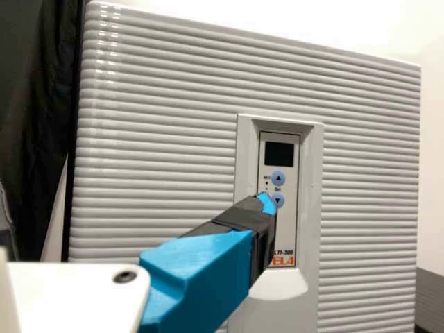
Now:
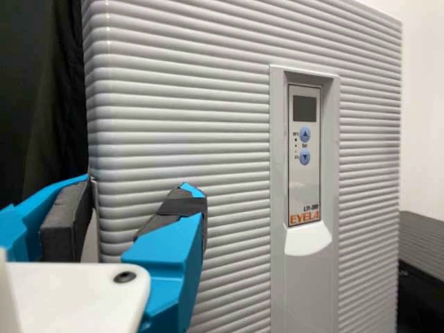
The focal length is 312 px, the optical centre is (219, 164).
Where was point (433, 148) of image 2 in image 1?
out of view
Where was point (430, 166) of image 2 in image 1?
out of view
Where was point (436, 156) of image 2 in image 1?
out of view
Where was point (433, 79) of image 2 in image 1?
out of view
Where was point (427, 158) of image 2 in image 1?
out of view
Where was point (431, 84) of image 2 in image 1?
out of view
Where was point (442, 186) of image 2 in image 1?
out of view
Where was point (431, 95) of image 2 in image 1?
out of view
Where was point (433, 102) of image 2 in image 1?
out of view
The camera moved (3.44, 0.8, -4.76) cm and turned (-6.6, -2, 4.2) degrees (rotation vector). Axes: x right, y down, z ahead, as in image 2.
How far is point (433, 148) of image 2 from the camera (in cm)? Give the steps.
Same point in image 1: out of view, so can't triangulate
Estimated depth ≈ 55.4 cm
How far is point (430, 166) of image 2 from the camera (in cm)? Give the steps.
Same point in image 1: out of view, so can't triangulate
Estimated depth ≈ 55.6 cm
